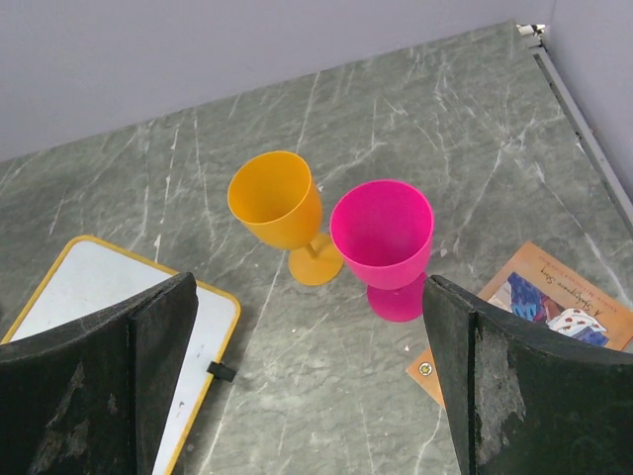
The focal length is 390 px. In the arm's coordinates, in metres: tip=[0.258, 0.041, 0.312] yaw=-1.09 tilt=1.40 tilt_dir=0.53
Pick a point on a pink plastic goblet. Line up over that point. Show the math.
Pink plastic goblet: at (381, 225)
Spot straight below the gripper: (400, 389)
Gap right in the image: about 0.005 m (measured in the arm's xy plane; from this camera angle, the point appears left of the landing spot)
Gap up in the image: about 0.131 m
Image right, in the arm's axes = (cos(yaw), sin(yaw)) = (cos(-1.09), sin(-1.09)) = (0.462, -0.887)
Image up, in the arm's axes = (-sin(yaw), cos(yaw)) = (0.887, 0.462)
Move = gap right * image right + gap up * image up = 0.005 * (0.462, -0.887) + 0.131 * (0.887, 0.462) = (0.119, 0.056) m
New position = tip + move = (0.258, 0.041) + (0.119, 0.056) = (0.377, 0.097) m
Length of the move = sqrt(0.119^2 + 0.056^2) = 0.132 m
Lined up before moving (within 0.02 m)? 0.132 >= 0.02, so no
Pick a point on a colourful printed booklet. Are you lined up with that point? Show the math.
Colourful printed booklet: at (535, 287)
Spot straight below the gripper: (400, 389)
Gap right in the image: about 0.151 m
Gap up in the image: about 0.096 m
Image right, in the arm's axes = (cos(yaw), sin(yaw)) = (cos(-1.09), sin(-1.09)) = (0.462, -0.887)
Image up, in the arm's axes = (-sin(yaw), cos(yaw)) = (0.887, 0.462)
Move = gap right * image right + gap up * image up = 0.151 * (0.462, -0.887) + 0.096 * (0.887, 0.462) = (0.155, -0.090) m
New position = tip + move = (0.258, 0.041) + (0.155, -0.090) = (0.413, -0.049) m
Length of the move = sqrt(0.155^2 + (-0.090)^2) = 0.179 m
Lined up (within 0.02 m)? 0.179 >= 0.02, so no
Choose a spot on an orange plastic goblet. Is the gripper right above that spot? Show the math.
Orange plastic goblet: at (273, 193)
Spot straight below the gripper: (400, 389)
Gap right in the image: about -0.106 m
Gap up in the image: about 0.185 m
Image right, in the arm's axes = (cos(yaw), sin(yaw)) = (cos(-1.09), sin(-1.09)) = (0.462, -0.887)
Image up, in the arm's axes = (-sin(yaw), cos(yaw)) = (0.887, 0.462)
Move = gap right * image right + gap up * image up = -0.106 * (0.462, -0.887) + 0.185 * (0.887, 0.462) = (0.115, 0.179) m
New position = tip + move = (0.258, 0.041) + (0.115, 0.179) = (0.373, 0.220) m
Length of the move = sqrt(0.115^2 + 0.179^2) = 0.213 m
Lined up (within 0.02 m)? 0.213 >= 0.02, so no
